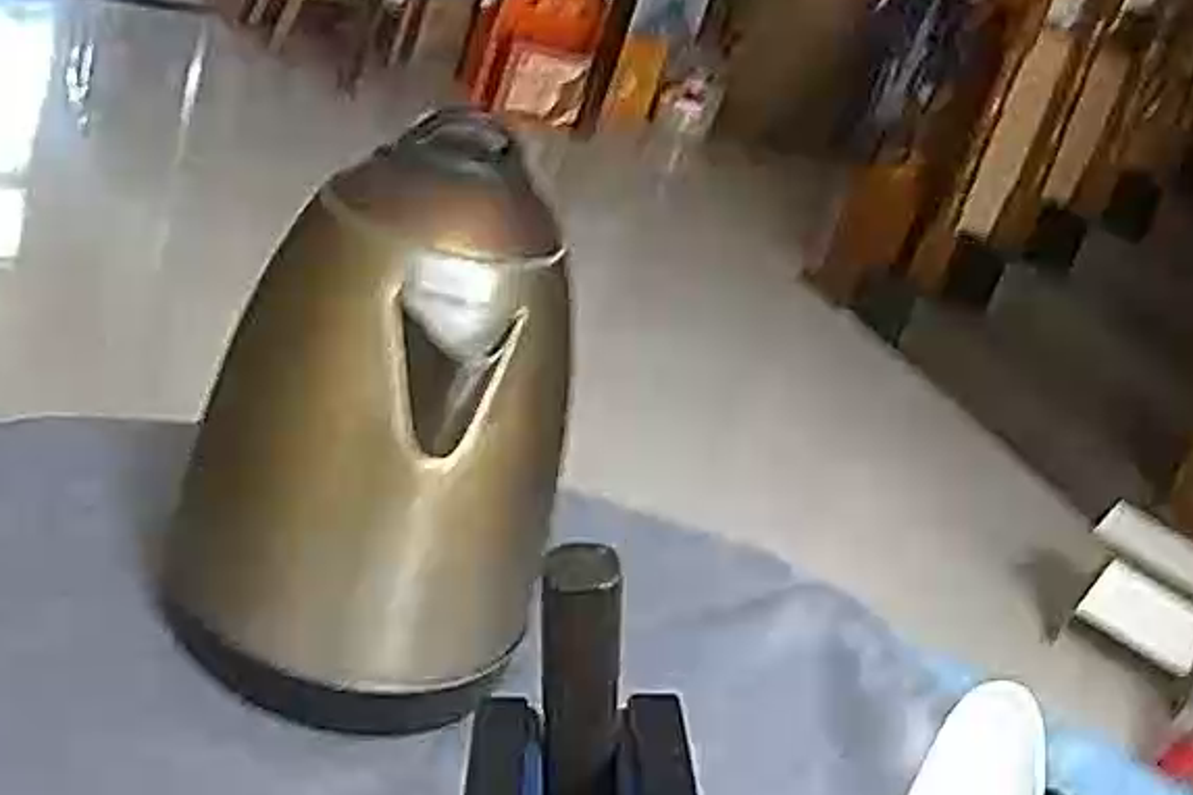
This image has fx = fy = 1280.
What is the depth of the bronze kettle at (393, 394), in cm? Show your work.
Real size ≈ 24.7 cm
Opposite edges: (312, 721), (464, 111)
Apparent size = √((464 − 312)² + (721 − 111)²) = 629 px
Depth = focal length × real size / apparent size = 1280 × 24.7 / 629 = 50.3 cm
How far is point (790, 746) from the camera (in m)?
0.571
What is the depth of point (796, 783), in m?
0.550
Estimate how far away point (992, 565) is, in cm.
224.3
